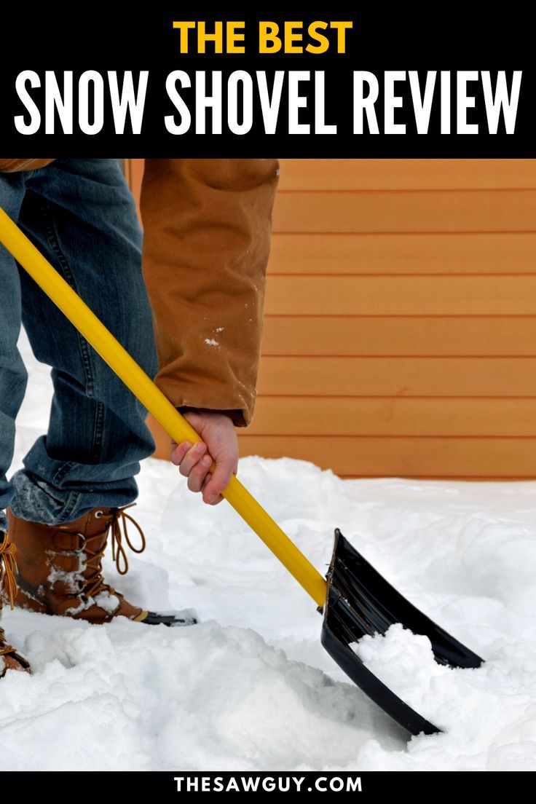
Say the depth of the black shovel blade seen at <373, 617>. I need it in feet. Just the number. -> 5.3
